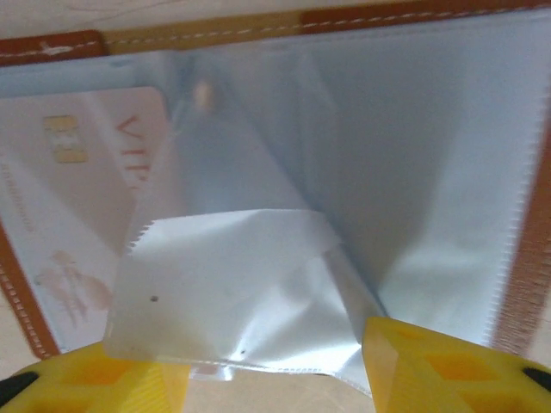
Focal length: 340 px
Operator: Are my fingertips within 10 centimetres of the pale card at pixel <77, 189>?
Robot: Yes
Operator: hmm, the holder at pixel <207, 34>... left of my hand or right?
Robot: left
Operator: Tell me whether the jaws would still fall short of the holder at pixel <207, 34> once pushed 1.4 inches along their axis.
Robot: No
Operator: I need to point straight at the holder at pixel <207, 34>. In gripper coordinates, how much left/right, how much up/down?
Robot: Left: 1.6 centimetres and up: 7.4 centimetres
